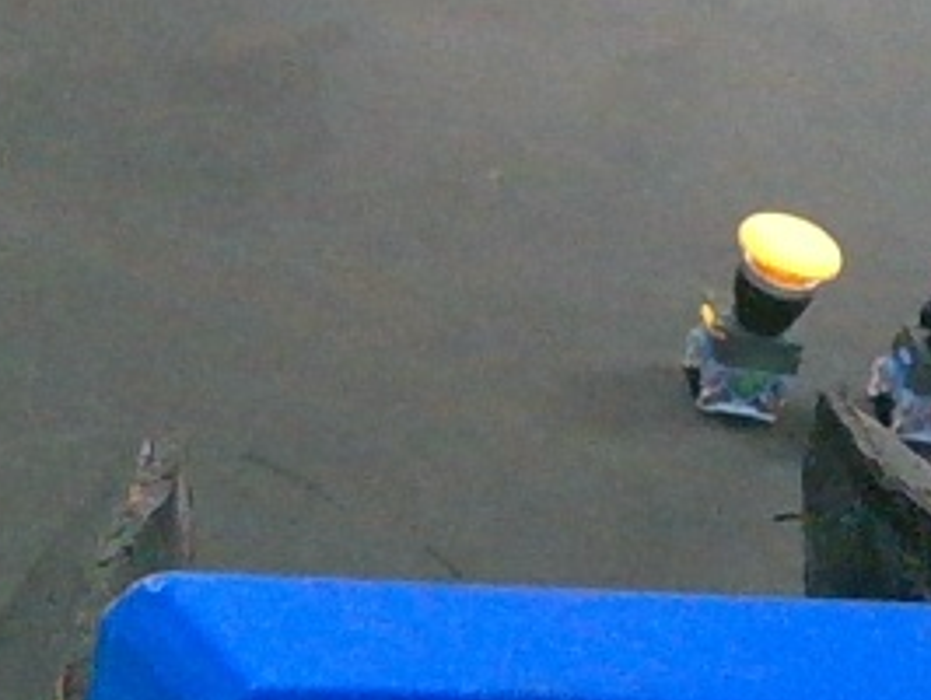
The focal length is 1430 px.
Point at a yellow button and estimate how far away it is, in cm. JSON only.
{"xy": [792, 253], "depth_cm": 52.5}
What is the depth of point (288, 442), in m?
0.499
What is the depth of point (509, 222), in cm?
65.9
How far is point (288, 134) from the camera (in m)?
0.692
